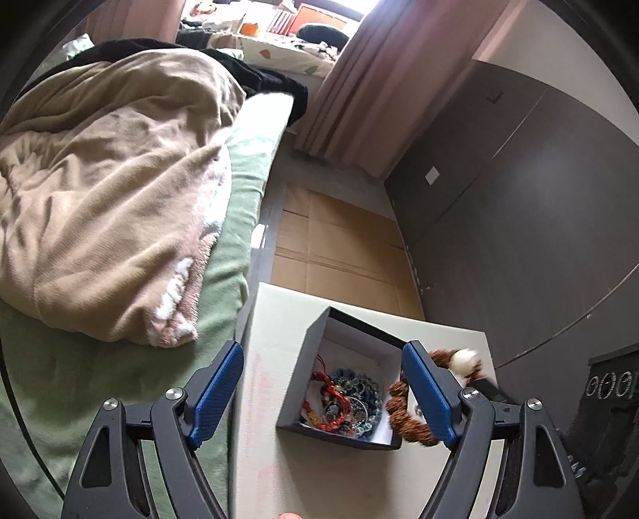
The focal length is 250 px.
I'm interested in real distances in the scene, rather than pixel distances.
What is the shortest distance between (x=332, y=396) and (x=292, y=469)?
0.085 m

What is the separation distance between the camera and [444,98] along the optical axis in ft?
3.418

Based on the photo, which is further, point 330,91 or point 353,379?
point 330,91

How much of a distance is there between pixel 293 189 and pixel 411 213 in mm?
676

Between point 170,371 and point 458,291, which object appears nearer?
point 170,371

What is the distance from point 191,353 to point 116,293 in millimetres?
93

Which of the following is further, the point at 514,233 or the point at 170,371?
the point at 514,233

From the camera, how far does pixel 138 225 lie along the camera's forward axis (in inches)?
7.82

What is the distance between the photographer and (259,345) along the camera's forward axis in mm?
241

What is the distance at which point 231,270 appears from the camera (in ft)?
0.943

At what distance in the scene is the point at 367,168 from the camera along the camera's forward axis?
4.980 ft

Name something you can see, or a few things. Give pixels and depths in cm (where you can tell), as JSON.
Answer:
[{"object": "beige blanket", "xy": [104, 192]}, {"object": "dark wall", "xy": [519, 200], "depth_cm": 65.8}, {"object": "white table", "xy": [272, 459], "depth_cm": 17.7}, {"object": "black jewelry box", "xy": [316, 339], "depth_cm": 22.0}, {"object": "green sheet", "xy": [80, 359]}]

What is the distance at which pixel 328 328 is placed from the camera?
0.258 meters

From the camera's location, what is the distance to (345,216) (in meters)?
1.232

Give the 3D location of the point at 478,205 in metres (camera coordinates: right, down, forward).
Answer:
(0.667, -0.309, 0.857)

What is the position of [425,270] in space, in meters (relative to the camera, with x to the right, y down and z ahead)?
(0.501, -0.035, 1.116)

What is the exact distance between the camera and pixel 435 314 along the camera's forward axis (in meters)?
0.987

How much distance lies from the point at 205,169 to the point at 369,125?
50.53 inches
